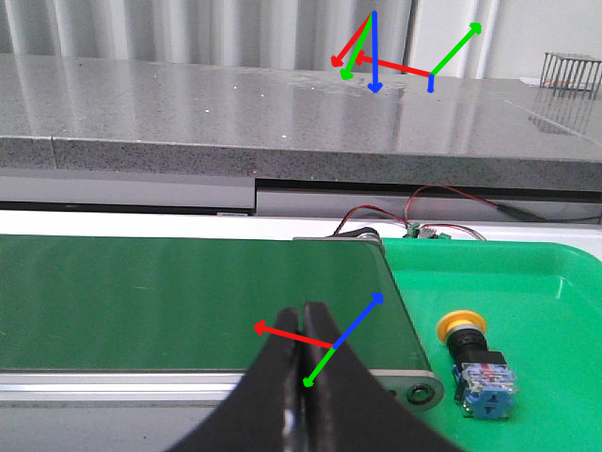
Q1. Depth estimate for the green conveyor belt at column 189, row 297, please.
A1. 31.4 cm.

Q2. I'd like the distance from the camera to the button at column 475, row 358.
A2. Somewhere near 32.9 cm.

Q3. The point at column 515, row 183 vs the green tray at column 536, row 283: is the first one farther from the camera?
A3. Yes.

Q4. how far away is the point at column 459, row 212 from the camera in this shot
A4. Estimated at 58.9 cm.

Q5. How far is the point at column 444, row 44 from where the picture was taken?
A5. Around 109.5 cm.

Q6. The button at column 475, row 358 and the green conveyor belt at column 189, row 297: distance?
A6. My estimate is 20.4 cm.

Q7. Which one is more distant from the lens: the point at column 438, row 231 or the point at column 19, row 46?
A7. The point at column 19, row 46 is deeper.

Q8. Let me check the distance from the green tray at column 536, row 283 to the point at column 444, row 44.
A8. Just about 78.9 cm.

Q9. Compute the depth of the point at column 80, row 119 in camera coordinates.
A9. Roughly 58.8 cm from the viewpoint.

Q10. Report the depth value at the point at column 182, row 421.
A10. Estimated at 27.0 cm.

